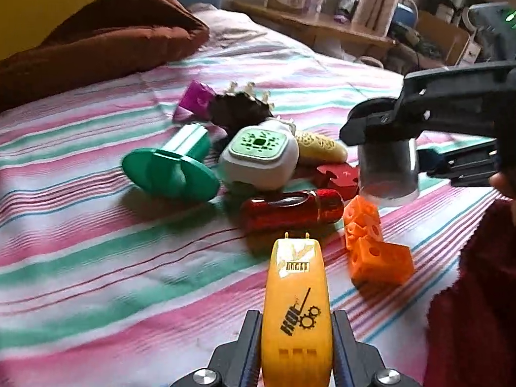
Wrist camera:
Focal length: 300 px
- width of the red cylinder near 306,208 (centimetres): 2.5
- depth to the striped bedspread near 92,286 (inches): 5.7
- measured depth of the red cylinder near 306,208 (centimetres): 20.9
